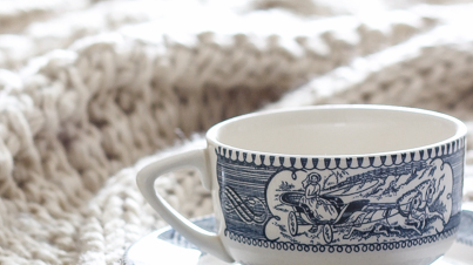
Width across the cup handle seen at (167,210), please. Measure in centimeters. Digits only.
2.3
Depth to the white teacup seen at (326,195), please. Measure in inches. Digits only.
21.6
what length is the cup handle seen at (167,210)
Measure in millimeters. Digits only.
47
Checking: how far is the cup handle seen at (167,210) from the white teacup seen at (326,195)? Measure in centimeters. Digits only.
8.1
